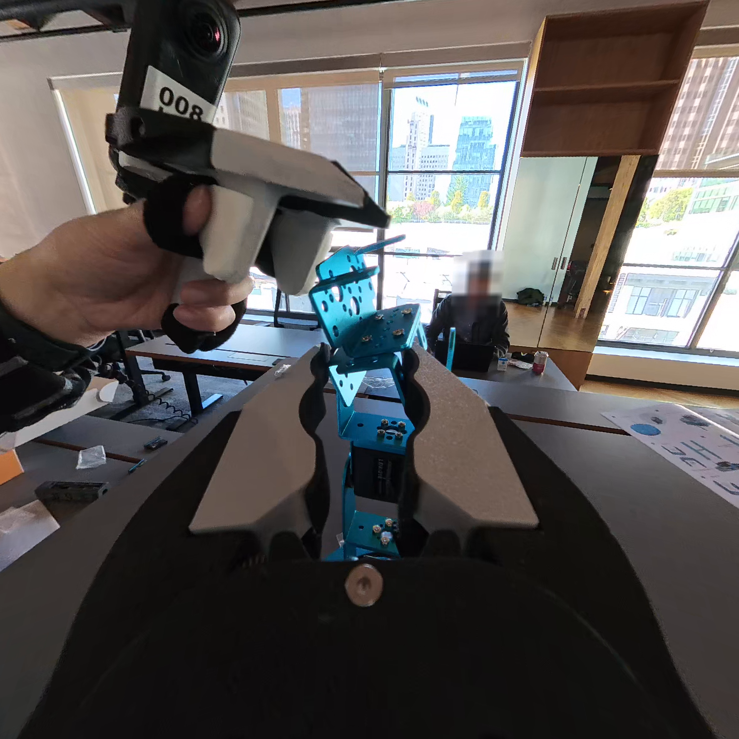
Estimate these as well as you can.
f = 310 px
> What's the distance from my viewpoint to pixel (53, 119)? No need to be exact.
3.5 m
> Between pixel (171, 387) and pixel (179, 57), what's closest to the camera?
Pixel (179, 57)
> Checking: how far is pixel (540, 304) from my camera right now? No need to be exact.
2.8 m
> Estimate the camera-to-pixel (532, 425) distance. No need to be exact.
0.6 m
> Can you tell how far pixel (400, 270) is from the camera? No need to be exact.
3.6 m
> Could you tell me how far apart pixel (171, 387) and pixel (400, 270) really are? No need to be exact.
2.7 m
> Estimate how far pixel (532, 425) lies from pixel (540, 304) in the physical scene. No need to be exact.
2.7 m
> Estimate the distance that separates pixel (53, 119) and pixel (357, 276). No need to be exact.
5.7 m
